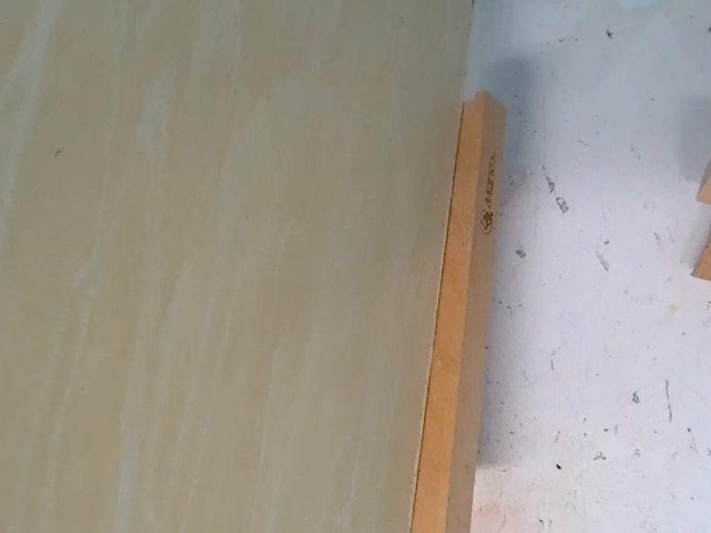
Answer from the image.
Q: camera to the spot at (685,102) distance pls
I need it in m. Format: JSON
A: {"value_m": 0.315}
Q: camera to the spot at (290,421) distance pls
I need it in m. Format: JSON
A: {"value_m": 0.205}
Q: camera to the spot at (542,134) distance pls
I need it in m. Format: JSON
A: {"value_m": 0.338}
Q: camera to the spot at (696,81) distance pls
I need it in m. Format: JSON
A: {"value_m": 0.316}
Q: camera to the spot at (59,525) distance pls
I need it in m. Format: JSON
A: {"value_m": 0.150}
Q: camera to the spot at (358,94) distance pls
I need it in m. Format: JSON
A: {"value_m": 0.231}
